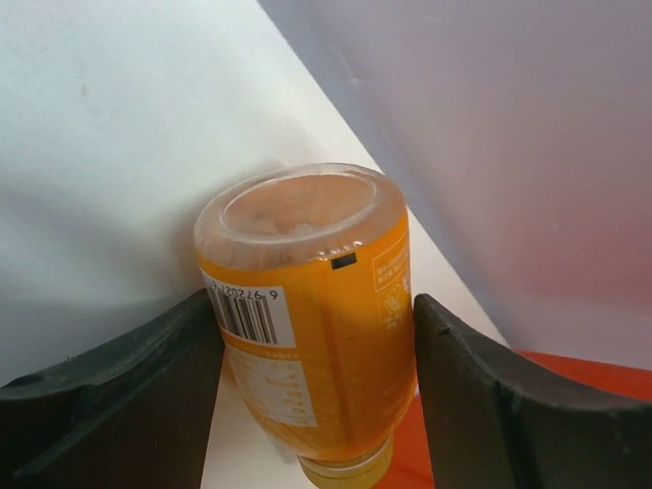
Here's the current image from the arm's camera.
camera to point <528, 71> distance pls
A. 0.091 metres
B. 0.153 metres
B.
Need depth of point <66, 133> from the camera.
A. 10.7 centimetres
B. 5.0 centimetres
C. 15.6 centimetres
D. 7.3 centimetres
A.
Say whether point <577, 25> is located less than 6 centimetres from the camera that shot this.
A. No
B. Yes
A.
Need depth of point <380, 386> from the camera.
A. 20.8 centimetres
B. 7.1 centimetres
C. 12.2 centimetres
B.
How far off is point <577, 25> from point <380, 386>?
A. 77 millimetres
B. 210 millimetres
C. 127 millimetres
C.
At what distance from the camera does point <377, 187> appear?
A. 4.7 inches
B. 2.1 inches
A.
